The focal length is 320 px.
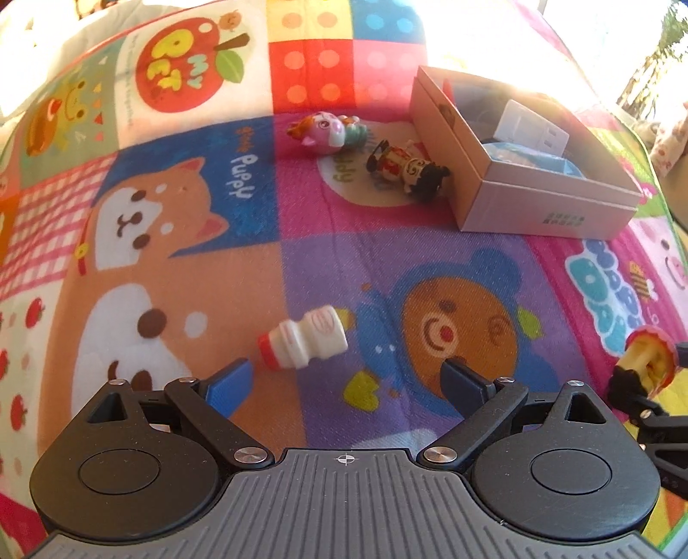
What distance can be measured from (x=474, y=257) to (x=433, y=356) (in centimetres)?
8.8

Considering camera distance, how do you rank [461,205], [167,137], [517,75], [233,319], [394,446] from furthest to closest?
[517,75] > [167,137] > [461,205] > [233,319] > [394,446]

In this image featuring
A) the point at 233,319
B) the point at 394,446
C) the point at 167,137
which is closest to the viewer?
the point at 394,446

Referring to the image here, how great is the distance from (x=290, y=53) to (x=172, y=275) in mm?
279

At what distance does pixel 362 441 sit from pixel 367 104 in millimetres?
352

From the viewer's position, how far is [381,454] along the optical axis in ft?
0.20

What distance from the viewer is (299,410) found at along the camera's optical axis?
160 mm

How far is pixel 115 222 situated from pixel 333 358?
22.8 centimetres

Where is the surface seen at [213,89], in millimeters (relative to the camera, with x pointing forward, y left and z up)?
(295, 151, 223)

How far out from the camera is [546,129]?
0.839 feet

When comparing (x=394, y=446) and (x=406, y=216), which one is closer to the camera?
(x=394, y=446)

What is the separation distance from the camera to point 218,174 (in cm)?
26.3

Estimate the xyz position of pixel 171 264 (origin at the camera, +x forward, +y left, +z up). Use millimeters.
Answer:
(207, 125, 15)

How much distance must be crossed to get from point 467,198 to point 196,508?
0.23 m

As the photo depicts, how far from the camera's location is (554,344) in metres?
0.19

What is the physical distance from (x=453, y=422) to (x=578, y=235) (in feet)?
0.70

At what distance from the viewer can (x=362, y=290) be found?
20.3 centimetres

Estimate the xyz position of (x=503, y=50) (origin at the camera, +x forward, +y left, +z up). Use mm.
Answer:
(339, -235, 347)

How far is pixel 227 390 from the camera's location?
4.36 inches

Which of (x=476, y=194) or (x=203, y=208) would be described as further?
(x=203, y=208)

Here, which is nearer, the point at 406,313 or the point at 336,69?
the point at 406,313

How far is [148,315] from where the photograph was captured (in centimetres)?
18.4

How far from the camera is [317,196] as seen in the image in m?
0.25
